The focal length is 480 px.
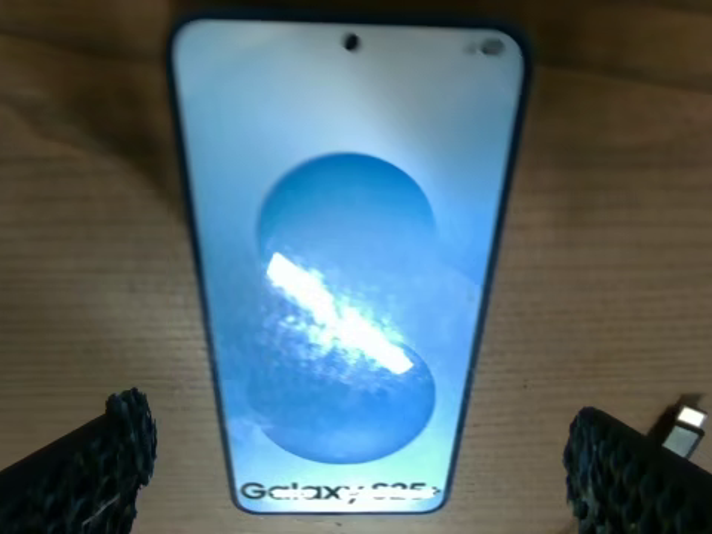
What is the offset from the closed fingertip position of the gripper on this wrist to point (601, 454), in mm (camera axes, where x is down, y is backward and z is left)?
(-1, 12, -43)

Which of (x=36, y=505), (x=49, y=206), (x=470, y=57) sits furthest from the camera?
(x=49, y=206)

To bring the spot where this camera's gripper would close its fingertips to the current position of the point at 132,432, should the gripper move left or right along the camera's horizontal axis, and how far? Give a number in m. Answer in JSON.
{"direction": "left", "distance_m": 0.043}

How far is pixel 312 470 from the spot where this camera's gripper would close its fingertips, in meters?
0.070

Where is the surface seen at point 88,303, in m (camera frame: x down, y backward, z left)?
(0.010, -0.131, 0.073)

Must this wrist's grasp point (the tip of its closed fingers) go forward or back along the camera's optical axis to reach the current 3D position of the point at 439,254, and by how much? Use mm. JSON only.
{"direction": "forward", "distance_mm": 23}

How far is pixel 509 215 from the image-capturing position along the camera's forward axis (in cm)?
12.4

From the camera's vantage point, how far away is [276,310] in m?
0.124

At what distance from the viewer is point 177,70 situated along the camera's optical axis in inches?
3.82

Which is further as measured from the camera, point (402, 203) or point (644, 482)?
point (402, 203)

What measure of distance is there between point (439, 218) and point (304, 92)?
41mm

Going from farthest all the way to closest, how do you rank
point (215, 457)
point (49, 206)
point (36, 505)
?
point (215, 457) → point (49, 206) → point (36, 505)

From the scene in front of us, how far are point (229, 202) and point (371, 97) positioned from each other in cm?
3.9

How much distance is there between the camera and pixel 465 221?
4.49 inches

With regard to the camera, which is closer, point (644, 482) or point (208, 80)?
point (644, 482)

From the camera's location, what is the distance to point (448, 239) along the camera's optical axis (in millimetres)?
116

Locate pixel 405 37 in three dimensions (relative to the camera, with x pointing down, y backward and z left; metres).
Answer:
(-0.045, -0.094, -0.010)

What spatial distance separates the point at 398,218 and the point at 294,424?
0.072 meters

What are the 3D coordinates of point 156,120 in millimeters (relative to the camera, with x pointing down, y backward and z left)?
(-33, -109, 45)

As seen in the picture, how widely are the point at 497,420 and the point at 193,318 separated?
103mm

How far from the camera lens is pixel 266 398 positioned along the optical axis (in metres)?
0.139

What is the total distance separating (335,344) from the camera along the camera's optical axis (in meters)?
0.130

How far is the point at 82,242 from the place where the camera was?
0.402ft

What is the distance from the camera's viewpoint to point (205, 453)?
0.162m

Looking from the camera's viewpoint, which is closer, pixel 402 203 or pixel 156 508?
pixel 402 203

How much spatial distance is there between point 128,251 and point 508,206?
3.86 inches

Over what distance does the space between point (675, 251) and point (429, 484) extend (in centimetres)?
10.5
